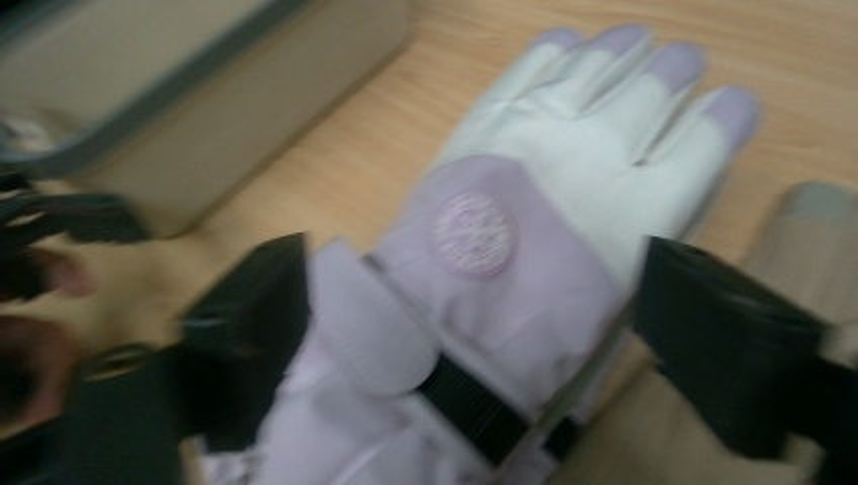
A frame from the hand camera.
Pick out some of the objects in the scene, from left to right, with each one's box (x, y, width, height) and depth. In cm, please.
- gray plastic bin: [0, 0, 409, 236]; 22.5 cm
- white and lavender glove: [257, 26, 500, 459]; 14.7 cm

